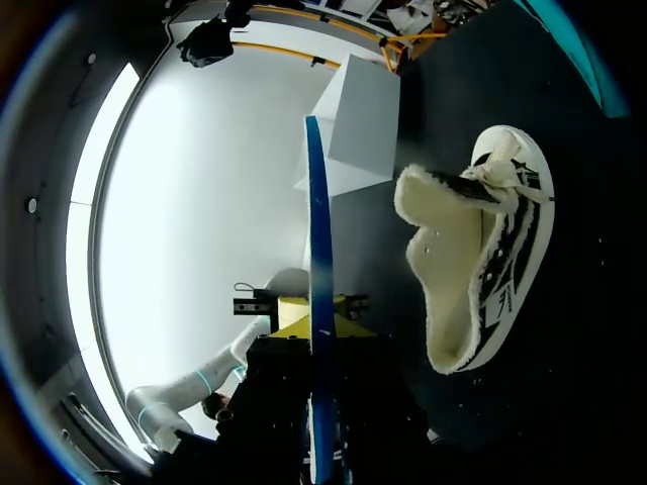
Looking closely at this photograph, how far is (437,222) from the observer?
0.17 meters

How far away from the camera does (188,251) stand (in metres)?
1.32

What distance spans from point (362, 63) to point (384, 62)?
73.77 inches

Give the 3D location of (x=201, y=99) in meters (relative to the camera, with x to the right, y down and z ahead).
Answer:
(-0.997, -1.136, 1.233)

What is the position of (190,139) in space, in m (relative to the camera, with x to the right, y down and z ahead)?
(-1.014, -0.755, 1.249)

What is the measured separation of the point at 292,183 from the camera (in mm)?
1514

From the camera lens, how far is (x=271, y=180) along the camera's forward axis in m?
1.47

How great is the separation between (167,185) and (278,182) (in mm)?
866

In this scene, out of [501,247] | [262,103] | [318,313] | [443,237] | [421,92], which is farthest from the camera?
[262,103]

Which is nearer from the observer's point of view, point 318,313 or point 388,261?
point 318,313

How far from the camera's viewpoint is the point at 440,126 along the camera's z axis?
0.28 m

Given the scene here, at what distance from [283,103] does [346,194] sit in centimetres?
131.8

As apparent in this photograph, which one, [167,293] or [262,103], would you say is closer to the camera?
[167,293]

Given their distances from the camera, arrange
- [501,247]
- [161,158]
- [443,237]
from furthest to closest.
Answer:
[161,158] > [443,237] > [501,247]

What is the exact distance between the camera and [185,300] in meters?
1.32

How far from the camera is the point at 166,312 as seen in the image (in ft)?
4.14

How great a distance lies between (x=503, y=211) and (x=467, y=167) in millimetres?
155

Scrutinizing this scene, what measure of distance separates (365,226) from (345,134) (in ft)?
0.69

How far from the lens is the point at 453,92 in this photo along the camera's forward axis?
240mm

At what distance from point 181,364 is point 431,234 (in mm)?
2016

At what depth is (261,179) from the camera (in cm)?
144.4

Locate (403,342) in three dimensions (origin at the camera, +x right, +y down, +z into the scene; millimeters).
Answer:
(122, 159, 290)

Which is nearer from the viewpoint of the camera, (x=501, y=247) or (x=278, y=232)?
(x=501, y=247)
